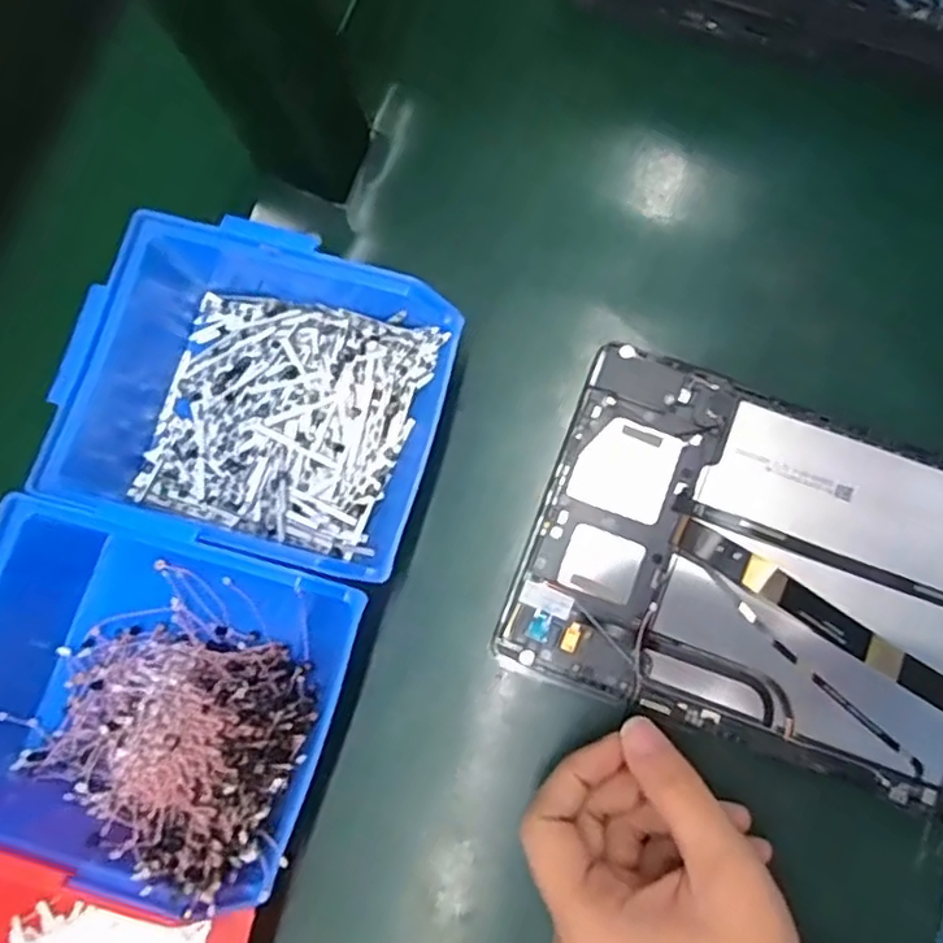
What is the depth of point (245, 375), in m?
0.29
